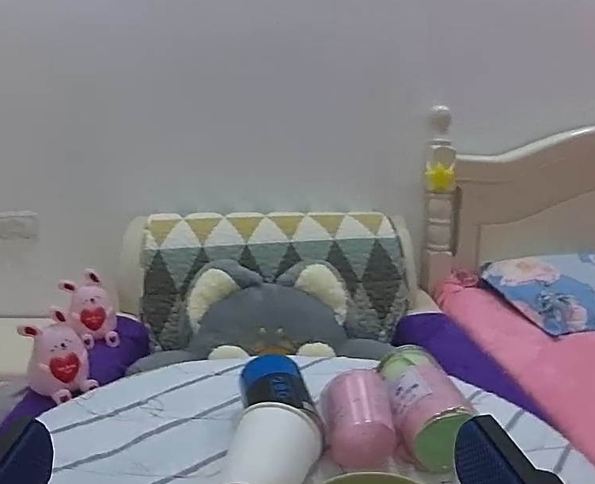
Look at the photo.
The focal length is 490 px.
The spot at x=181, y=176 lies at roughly 132.5 centimetres from the camera.
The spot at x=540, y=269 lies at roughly 125.5 centimetres from the camera.
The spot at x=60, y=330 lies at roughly 75.1 centimetres from the camera.
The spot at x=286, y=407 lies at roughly 36.7 centimetres from the camera.
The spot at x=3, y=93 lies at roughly 122.7 centimetres from the camera.
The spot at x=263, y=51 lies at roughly 126.3 centimetres from the camera.
